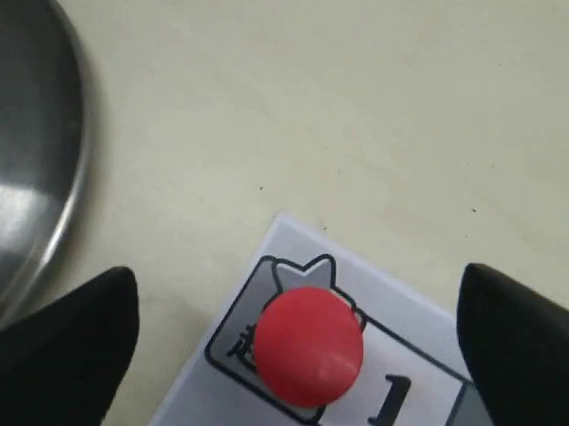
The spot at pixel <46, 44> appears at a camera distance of 8 in.
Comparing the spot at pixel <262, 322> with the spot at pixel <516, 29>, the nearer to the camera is the spot at pixel <262, 322>.
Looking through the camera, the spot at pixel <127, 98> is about 9 in away.
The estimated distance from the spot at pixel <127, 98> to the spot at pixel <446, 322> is 7 in.
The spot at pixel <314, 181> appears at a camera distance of 8 in.
